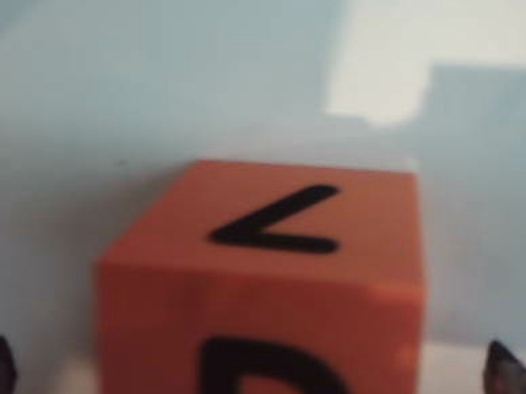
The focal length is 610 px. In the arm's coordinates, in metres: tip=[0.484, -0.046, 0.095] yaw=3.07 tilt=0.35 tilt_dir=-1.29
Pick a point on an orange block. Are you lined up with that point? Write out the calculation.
Orange block: pixel (267, 305)
Going straight down, the gripper lands at: (244, 362)
Gap right in the image: about 0.004 m
Gap up in the image: about 0.011 m
Image right, in the arm's axes = (cos(yaw), sin(yaw)) = (cos(3.07), sin(3.07)) = (-0.997, 0.072)
Image up, in the arm's axes = (-sin(yaw), cos(yaw)) = (-0.072, -0.997)
Move = gap right * image right + gap up * image up = 0.004 * (-0.997, 0.072) + 0.011 * (-0.072, -0.997) = (-0.005, -0.011) m
Goal = tip + move = (0.484, -0.046) + (-0.005, -0.011) = (0.479, -0.057) m
Distance to move = sqrt((-0.005)^2 + (-0.011)^2) = 0.012 m
Lined up (within 0.02 m)? 0.012 < 0.02, so yes
